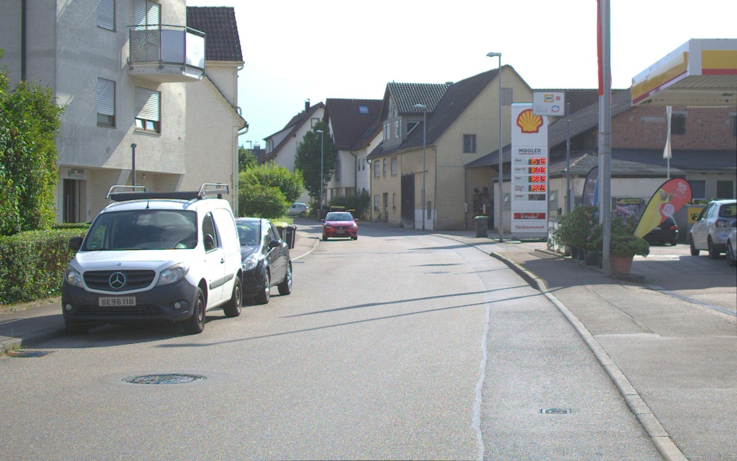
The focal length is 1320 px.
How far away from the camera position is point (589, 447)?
866 centimetres

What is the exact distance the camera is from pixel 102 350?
593 inches

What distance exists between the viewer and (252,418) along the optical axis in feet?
32.2

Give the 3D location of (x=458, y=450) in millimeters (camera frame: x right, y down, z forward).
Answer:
(603, 1455, 8602)

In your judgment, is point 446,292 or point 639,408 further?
point 446,292

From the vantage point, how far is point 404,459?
8232 millimetres

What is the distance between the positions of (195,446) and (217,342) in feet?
24.1

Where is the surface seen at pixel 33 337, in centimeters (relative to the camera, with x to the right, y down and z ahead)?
(-399, 134, 1579)

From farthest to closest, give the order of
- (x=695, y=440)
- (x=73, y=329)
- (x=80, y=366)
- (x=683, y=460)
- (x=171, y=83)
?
(x=171, y=83) → (x=73, y=329) → (x=80, y=366) → (x=695, y=440) → (x=683, y=460)

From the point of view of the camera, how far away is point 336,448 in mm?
8556

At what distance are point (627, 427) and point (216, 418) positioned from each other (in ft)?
10.0

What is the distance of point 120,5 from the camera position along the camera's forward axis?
3844 cm

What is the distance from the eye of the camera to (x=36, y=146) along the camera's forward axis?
71.1 feet

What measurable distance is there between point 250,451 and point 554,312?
11.8 meters

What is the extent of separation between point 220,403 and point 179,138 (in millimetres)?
32516

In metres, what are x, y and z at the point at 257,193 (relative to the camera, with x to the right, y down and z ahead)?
(-5.45, -1.63, 66.11)

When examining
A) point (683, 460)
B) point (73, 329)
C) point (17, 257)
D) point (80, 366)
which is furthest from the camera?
point (17, 257)

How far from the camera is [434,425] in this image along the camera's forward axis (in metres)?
9.56

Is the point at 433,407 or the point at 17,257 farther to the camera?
the point at 17,257

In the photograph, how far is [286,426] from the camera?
9.53 metres

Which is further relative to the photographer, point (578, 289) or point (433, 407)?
point (578, 289)

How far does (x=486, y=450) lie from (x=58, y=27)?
29.2 m

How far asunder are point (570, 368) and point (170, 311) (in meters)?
5.63
